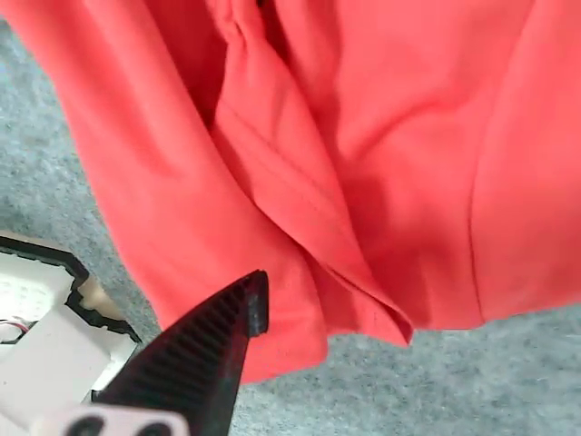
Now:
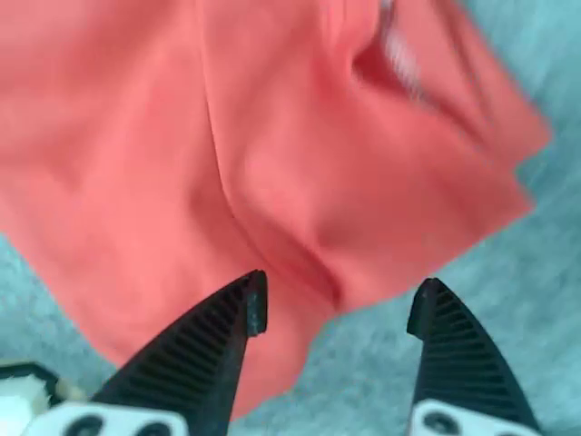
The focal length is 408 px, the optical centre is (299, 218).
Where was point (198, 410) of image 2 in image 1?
on the gripper
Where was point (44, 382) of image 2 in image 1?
[72, 279]
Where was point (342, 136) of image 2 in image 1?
[558, 178]
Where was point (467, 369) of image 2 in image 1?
on the gripper
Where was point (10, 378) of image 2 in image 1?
[37, 261]
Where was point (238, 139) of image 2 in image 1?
[440, 134]
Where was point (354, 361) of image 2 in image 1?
[409, 378]
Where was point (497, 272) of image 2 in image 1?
out of view
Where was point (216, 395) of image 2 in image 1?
on the gripper
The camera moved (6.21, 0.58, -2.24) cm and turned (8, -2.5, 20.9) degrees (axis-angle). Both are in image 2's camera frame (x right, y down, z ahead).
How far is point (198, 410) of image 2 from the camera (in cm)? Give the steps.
Same point in image 1: it moves with the camera, so can't triangulate
Depth by eye ≈ 8.0 cm
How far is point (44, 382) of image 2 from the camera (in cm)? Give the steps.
Same point in image 1: (72, 279)
Lens distortion: small
Without the rotation = (72, 279) rotated by (-8, 2.5, -20.9) degrees = (132, 412)
Shift in x = 132 - 44 = 88 px
Pixels from centre = 132 - 299 = -167 px
Depth = (focal length · move right - pixels from centre · move ahead) / shift = (408 · 6.21 - (-167) · (-2.24)) / 88 = (2533.68 - 374.08) / 88 = 2159.6 / 88 = 24.5 cm
